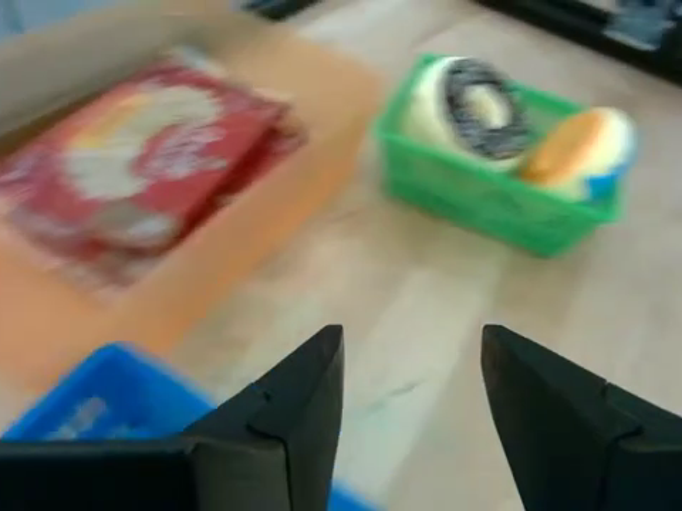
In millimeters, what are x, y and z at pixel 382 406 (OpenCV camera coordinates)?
(21, 76, 230)

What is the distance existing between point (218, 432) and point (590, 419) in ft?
0.17

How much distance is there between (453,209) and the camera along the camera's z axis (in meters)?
0.30

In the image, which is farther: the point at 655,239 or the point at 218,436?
the point at 655,239

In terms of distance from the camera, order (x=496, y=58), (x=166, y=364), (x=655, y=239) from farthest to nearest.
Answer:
(x=496, y=58) → (x=655, y=239) → (x=166, y=364)

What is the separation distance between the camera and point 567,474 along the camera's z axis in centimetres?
6.7

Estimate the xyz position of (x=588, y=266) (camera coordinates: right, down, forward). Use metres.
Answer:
(0.169, 0.007, 0.302)

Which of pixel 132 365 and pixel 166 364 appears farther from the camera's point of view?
pixel 166 364

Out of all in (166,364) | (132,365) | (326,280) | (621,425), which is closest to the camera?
(621,425)

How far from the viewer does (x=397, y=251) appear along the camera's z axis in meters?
0.29

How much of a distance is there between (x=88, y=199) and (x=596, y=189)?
0.943 ft

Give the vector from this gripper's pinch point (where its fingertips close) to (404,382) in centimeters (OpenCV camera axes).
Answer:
(1.7, 4.6, 13.1)

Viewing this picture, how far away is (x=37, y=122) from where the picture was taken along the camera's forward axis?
0.31 metres

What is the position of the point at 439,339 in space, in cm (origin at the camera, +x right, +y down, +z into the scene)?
(5.6, 4.8, 25.7)

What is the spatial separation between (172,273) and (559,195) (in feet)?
0.68

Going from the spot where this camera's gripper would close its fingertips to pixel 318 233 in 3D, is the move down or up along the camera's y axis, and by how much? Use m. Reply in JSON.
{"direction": "up", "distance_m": 0.034}

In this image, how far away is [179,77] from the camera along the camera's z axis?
33.4 centimetres

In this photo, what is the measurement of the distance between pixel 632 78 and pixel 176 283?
51.1 centimetres

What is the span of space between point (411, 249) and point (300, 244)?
0.07 metres

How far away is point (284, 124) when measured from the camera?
1.096 ft

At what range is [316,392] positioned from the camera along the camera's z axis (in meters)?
0.07

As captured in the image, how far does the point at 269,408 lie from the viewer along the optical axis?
0.07m

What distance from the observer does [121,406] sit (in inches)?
7.40

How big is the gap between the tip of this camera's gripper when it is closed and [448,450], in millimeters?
138

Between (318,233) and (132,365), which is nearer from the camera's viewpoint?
(132,365)

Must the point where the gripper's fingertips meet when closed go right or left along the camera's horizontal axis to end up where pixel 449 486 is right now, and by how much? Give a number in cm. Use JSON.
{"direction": "right", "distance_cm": 3.4}

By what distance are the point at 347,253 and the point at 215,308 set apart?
0.280 feet
